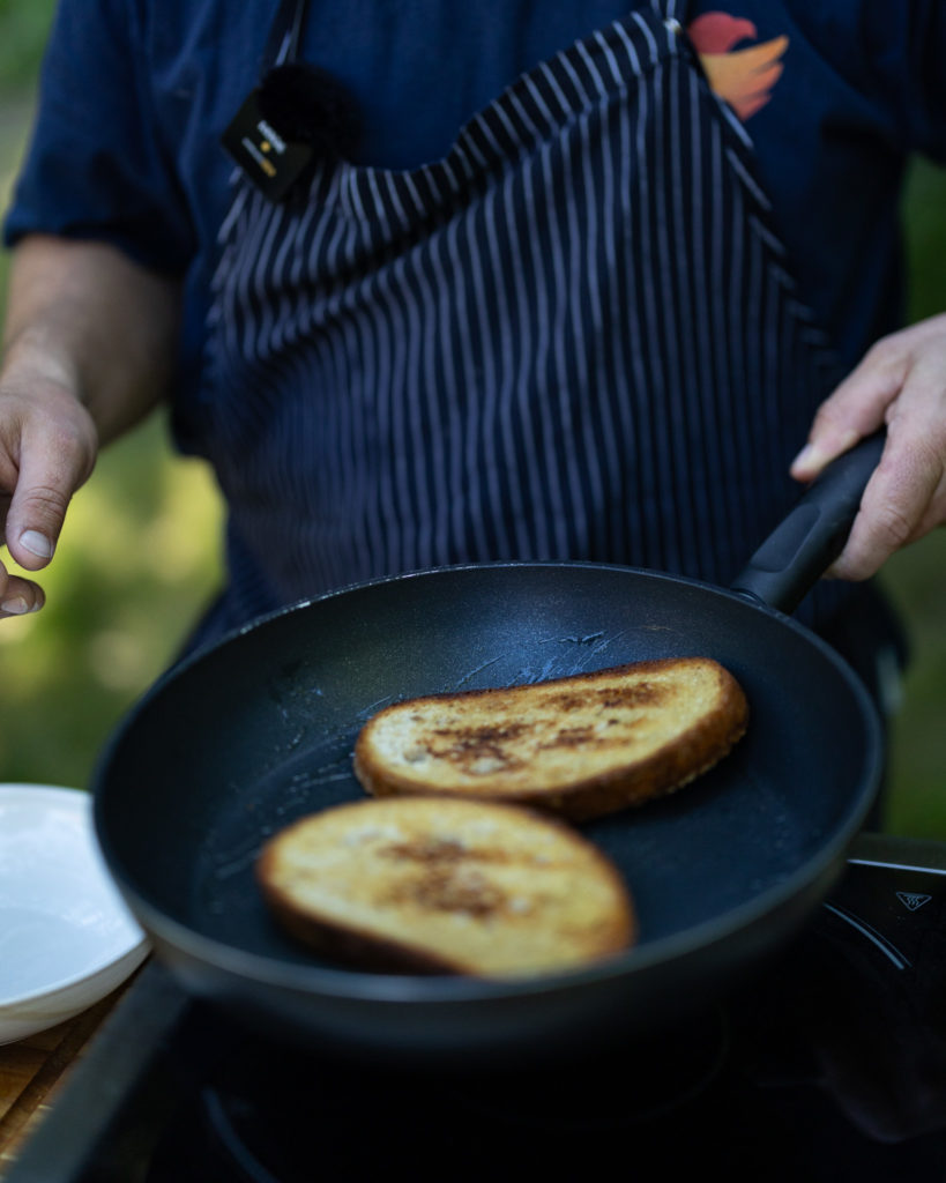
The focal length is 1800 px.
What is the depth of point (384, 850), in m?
0.576
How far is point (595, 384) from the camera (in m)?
0.860
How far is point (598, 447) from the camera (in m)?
0.866
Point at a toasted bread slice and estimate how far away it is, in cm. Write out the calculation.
Position in the image: (560, 739)
Edge pixels: (355, 760), (745, 719)
Size in pixels = √((745 − 355)² + (760 − 719)²) = 392 px
Actual size ≈ 14.0 cm
Distance = focal length × actual size ÷ size in pixels = 1800 × 14.0 ÷ 392 = 64.3 cm
